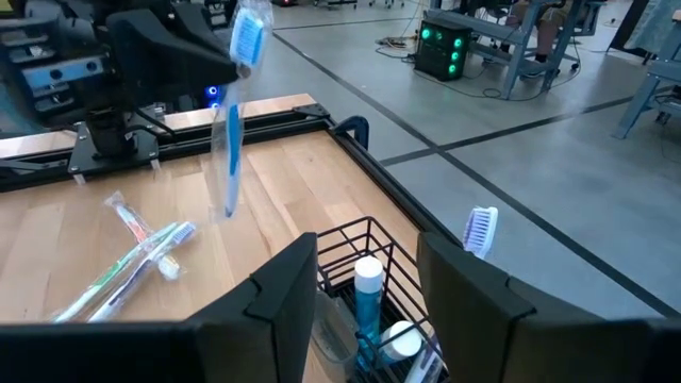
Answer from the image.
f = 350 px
Facing the camera, which way do I nudge the upright toothbrush at pixel (479, 230) so it gets nearer the teal tube at pixel (367, 296), my left or right?
Answer: right
Nudging the plastic-wrapped blue toothbrush at pixel (234, 112) sideways with fingers on its left side in the camera's view: away from the gripper or toward the gripper?
Answer: toward the gripper
Which way, right or left, should a helper shove the plastic-wrapped blue toothbrush at pixel (234, 112), as seen by the camera, so the gap between it and the gripper grows?
Answer: left
Reading the image line by line, starting at the top like a page of text, which of the teal tube at pixel (367, 296) or the plastic-wrapped blue toothbrush at pixel (234, 112) comes later?
Answer: the teal tube
Between saying the upright toothbrush at pixel (479, 230) is on the photo's right and saying it is on the photo's left, which is accurate, the second or the first?
Answer: the first
